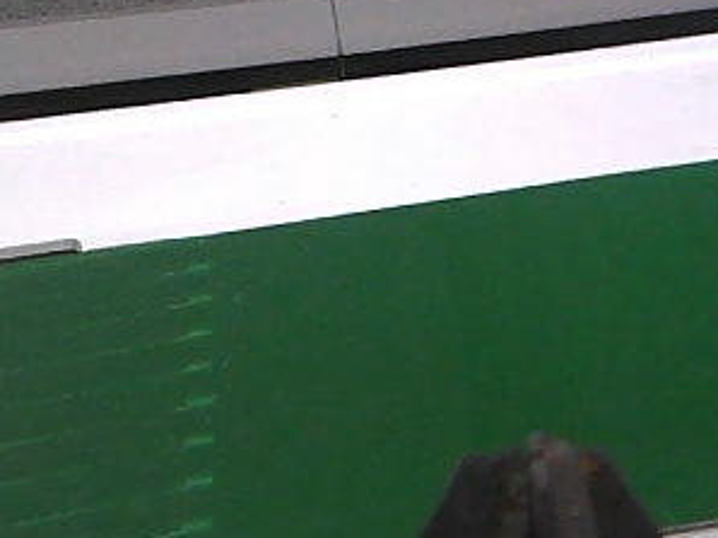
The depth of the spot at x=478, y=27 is 59.1 centimeters.
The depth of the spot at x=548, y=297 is 39.4 centimeters.
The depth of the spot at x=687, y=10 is 59.0 centimeters.
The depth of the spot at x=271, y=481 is 35.9 centimeters.
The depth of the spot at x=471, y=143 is 55.4 centimeters.
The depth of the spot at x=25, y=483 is 37.1 centimeters.
